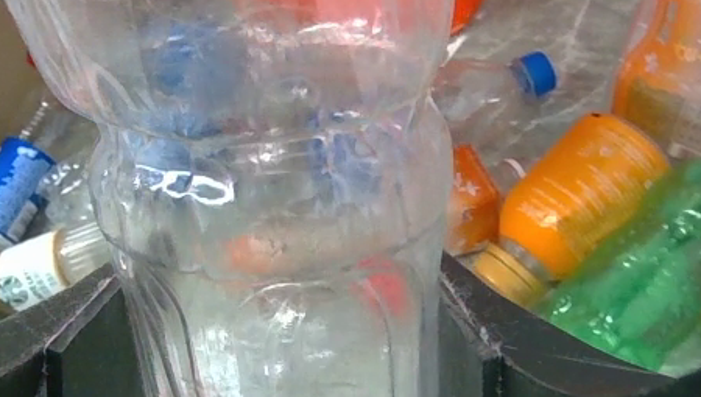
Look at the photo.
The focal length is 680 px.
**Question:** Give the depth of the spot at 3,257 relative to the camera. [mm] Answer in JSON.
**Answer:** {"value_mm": 482}

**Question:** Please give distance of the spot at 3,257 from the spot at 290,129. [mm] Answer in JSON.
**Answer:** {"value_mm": 466}

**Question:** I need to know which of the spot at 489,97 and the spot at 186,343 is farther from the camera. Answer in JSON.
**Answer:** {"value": "spot at 489,97"}

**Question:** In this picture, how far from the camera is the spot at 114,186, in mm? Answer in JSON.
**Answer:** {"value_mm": 97}

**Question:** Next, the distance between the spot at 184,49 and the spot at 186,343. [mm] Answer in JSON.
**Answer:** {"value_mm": 47}

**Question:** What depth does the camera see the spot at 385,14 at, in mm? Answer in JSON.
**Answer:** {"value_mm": 91}

